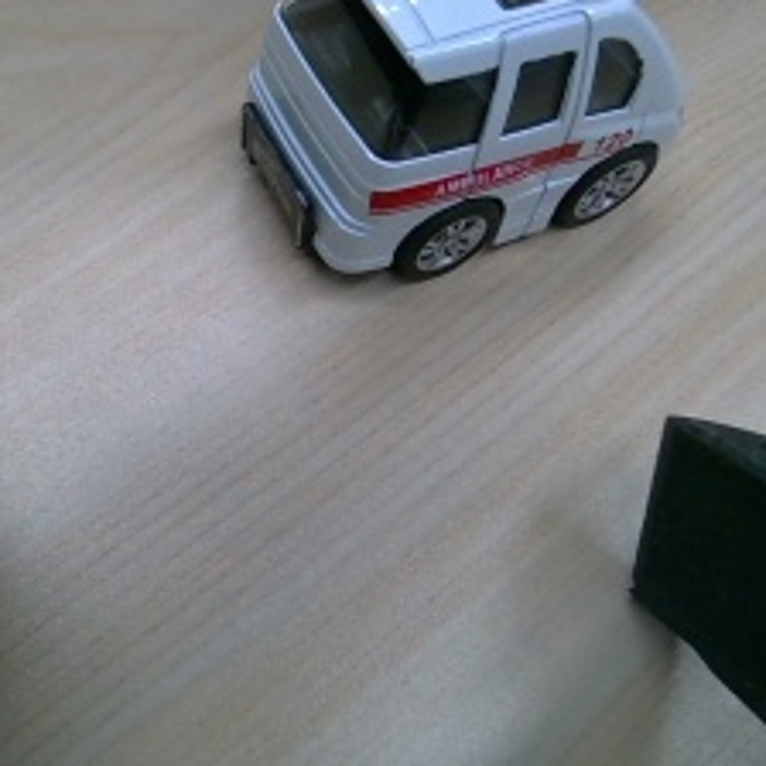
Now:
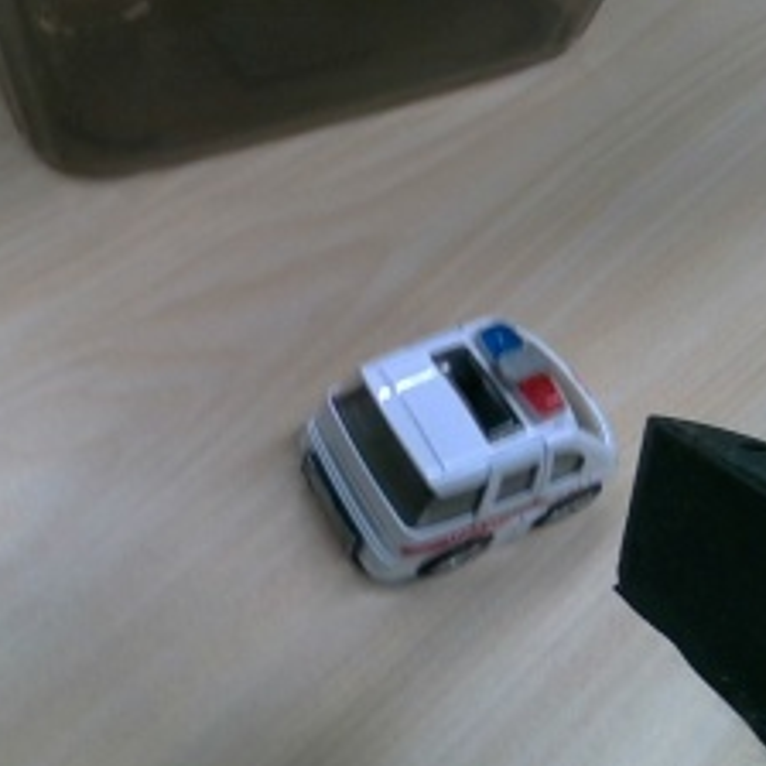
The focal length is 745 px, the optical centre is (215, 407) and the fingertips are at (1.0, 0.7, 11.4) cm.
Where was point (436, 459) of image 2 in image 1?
[421, 26]
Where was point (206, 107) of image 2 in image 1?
out of view
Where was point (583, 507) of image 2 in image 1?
[626, 196]
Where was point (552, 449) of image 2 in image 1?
[598, 27]
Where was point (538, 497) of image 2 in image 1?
[568, 141]
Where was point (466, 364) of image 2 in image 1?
out of view
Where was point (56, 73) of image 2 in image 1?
out of view
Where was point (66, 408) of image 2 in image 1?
out of view
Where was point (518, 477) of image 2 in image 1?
[543, 75]
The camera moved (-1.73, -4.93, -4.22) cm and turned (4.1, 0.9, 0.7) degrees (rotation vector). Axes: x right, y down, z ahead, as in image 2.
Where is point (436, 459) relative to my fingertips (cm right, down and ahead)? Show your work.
Same point in image 1: (421, 26)
Lens distortion: small
Without the rotation = (421, 26) rotated by (-4.1, -0.9, -0.7) degrees = (398, 90)
Disparity in y = 90 - 459 = -369 px
Pixels from centre = 90 - 407 = -317 px
Depth = (focal length · move down - pixels from centre · move ahead) / disparity = (745 · (-4.93) - (-317) · (-4.22)) / (-369) = (-3672.85 - 1337.74) / (-369) = -5010.59 / (-369) = 13.6 cm
Right of the camera = (x - centre x) · depth / focal length = (436 - 215) · 13.6 / 745 = 4.0 cm
Down from the camera = (y - centre y) · depth / focal length = (459 - 407) · 13.6 / 745 = 0.9 cm
Offset = (right, down, depth) - fingertips = (4.0, 0.9, 13.6) - (1.0, 0.7, 11.4) = (3.0, 0.2, 2.2) cm
Is that point where the fingertips would close? no
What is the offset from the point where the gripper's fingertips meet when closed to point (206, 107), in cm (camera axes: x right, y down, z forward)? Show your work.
Same point in image 1: out of view, so can't triangulate
Depth by eye ≈ 22.3 cm
Right of the camera = (x - centre x) · depth / focal length = (206 - 215) · 22.3 / 745 = -0.3 cm
Down from the camera = (y - centre y) · depth / focal length = (107 - 407) · 22.3 / 745 = -9.0 cm
Offset = (right, down, depth) - fingertips = (-0.3, -9.0, 22.3) - (1.0, 0.7, 11.4) = (-1.3, -9.7, 10.9) cm
Is that point where the fingertips would close? no
